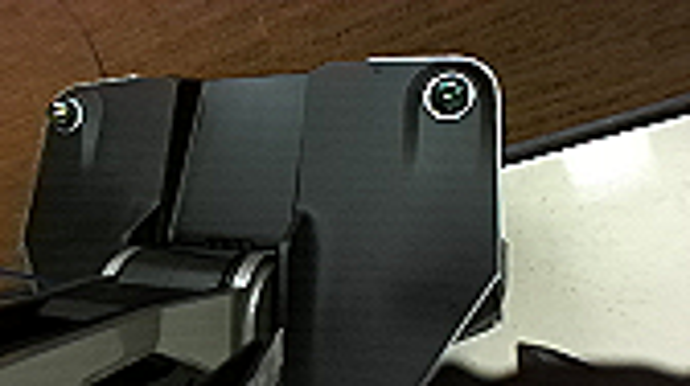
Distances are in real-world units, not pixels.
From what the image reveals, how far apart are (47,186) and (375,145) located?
490mm

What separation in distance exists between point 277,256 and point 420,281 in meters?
0.160

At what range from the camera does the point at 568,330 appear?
0.605 metres

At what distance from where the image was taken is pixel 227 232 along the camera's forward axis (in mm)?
496

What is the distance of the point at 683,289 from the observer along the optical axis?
0.597m

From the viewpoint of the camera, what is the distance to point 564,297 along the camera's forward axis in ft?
2.054

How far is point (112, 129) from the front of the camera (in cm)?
53.5

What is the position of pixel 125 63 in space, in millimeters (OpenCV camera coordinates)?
(-510, -302, 864)

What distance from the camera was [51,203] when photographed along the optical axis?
21.35 inches

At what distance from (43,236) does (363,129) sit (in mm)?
488

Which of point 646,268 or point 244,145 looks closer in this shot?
point 244,145

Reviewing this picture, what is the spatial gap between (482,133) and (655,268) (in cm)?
44.3

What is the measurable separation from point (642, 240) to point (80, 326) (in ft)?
2.495

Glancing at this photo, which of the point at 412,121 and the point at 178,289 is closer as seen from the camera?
the point at 178,289

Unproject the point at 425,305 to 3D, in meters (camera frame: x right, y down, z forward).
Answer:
(0.088, 0.123, 0.404)

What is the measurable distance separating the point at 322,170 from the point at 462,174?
162 millimetres

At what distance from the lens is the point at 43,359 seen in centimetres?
18.5

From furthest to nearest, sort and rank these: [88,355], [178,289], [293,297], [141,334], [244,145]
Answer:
[244,145] → [293,297] → [178,289] → [141,334] → [88,355]

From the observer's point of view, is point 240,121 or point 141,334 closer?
point 141,334

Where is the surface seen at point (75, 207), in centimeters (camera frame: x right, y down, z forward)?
(-38.4, 2.1, 53.1)

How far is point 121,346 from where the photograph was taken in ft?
0.747

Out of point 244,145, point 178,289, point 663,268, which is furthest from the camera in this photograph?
point 663,268

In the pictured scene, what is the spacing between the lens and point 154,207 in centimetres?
49.9
